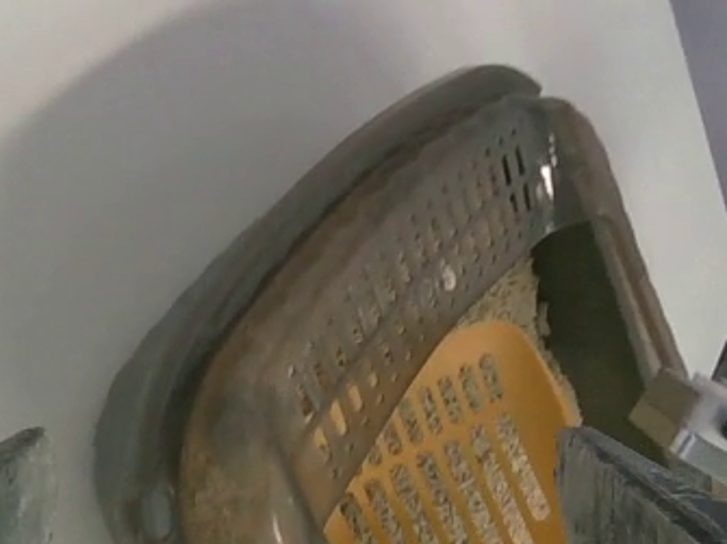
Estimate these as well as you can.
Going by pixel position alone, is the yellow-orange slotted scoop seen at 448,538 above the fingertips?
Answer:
no
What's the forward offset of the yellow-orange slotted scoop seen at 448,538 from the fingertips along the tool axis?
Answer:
around 6.2 cm
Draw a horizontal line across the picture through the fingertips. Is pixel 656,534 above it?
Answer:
no
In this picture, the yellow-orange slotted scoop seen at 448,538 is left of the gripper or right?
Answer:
right
